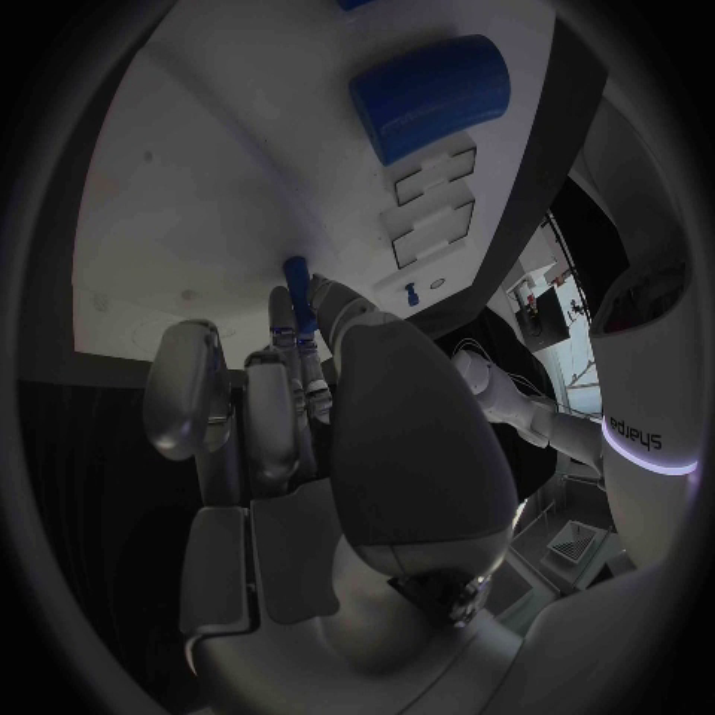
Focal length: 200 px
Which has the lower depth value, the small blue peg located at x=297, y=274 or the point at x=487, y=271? The small blue peg located at x=297, y=274
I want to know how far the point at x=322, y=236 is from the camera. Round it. 5 inches
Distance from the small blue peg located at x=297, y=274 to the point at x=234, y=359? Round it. 7 inches
